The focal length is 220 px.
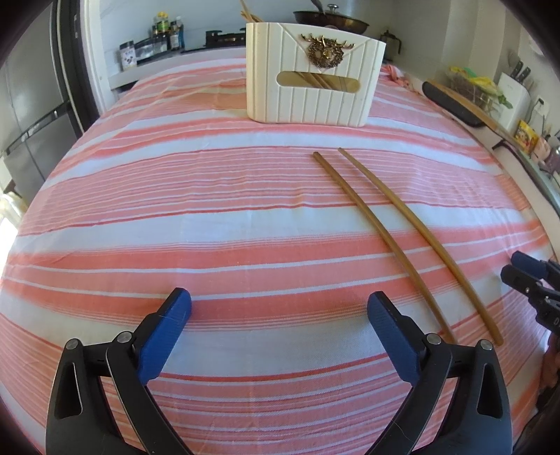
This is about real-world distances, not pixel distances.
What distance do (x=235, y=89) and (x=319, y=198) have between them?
287 mm

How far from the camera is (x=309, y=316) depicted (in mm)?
107

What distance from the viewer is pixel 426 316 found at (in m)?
0.10

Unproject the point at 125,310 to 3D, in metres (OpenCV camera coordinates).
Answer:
(-0.090, 0.047, 0.099)

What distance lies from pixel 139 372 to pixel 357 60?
0.959 ft

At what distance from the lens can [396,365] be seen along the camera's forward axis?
0.217ft

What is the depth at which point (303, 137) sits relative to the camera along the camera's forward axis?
0.693 ft

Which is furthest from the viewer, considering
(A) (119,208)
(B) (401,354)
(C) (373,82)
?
(C) (373,82)

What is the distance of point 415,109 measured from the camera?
0.34 metres

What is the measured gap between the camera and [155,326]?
72mm

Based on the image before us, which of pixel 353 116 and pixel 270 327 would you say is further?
pixel 353 116

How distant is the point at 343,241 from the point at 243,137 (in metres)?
0.15

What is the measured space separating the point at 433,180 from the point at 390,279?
15.2 centimetres

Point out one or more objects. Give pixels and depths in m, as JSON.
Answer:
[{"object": "white ribbed box", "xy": [308, 95], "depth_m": 0.205}]

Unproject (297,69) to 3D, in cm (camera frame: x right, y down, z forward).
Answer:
(2.1, -16.9, 17.9)

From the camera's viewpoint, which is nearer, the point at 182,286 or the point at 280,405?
the point at 280,405

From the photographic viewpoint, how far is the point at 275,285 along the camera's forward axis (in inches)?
4.61

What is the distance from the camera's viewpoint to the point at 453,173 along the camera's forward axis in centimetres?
20.9
